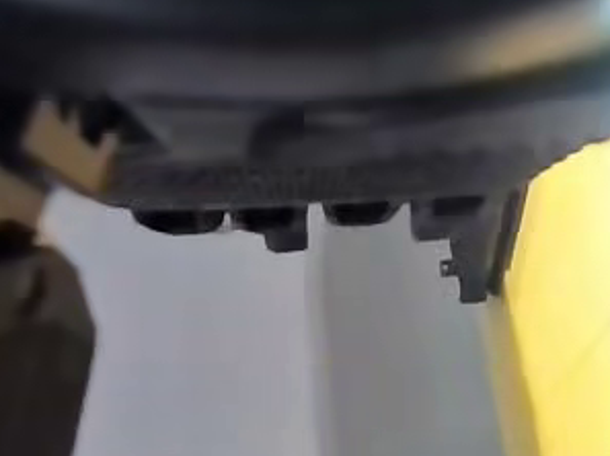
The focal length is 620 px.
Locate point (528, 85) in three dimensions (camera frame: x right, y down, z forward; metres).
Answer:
(0.019, -0.011, 0.056)

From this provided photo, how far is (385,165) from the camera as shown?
7.2 centimetres

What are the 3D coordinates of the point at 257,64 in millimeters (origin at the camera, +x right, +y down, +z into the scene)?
(-4, -13, 54)

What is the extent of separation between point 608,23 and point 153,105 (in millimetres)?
37

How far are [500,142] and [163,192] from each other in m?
0.040

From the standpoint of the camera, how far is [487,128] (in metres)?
0.063

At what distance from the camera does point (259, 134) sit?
0.064 metres

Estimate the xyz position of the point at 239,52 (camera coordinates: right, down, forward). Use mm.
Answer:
(-5, -14, 53)

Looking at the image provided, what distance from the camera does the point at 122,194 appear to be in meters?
0.081

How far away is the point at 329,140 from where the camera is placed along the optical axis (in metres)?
0.065

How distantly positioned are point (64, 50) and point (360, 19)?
0.076 feet

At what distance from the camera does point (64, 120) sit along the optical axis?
58 mm

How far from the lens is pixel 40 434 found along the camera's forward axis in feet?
0.188

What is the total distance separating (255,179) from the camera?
7.6 cm

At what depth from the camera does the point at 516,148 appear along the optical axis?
7.0cm
